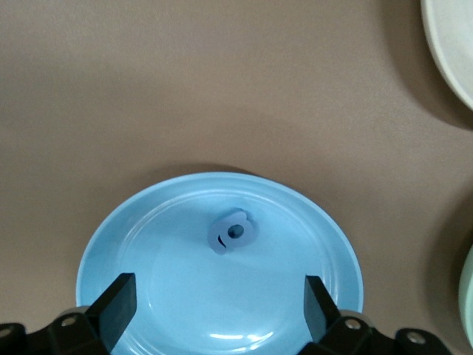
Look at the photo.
Question: Find: distance between gripper tips and the blue plate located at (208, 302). Use m.
Answer: 0.067

